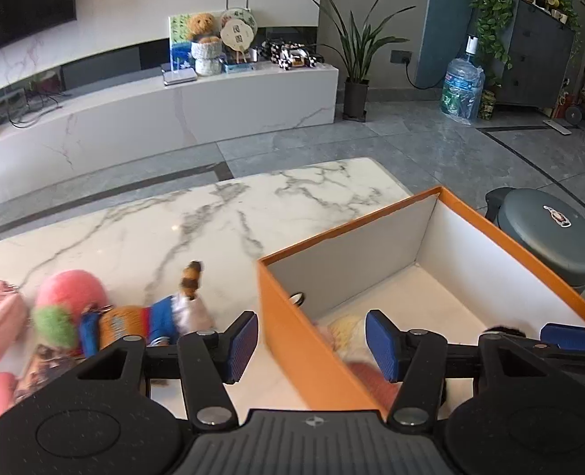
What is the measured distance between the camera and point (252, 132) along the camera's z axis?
5.016 feet

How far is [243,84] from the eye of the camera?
135.7 centimetres

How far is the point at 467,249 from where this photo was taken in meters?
0.31

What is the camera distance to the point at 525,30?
5.190 ft

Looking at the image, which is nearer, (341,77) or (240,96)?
(240,96)

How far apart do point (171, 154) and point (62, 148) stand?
51.7 cm

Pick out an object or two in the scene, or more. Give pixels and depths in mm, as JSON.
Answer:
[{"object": "pink round plush", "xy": [72, 293], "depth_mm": 269}, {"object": "orange-and-blue doll", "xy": [150, 315], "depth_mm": 273}]

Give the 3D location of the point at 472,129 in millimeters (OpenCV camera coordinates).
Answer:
(1098, -671, 1784)

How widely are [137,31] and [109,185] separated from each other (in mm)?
727

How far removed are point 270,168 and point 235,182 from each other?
0.82 meters

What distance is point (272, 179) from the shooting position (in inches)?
20.78

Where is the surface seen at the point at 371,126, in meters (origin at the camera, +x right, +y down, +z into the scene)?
(0.416, -0.592, 1.680)

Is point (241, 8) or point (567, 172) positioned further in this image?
point (567, 172)

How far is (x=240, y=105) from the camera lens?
1.42 m

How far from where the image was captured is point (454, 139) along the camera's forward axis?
1.65m

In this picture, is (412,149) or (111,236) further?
(412,149)

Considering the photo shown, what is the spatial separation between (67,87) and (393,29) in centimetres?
183.5

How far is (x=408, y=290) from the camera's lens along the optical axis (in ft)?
1.19
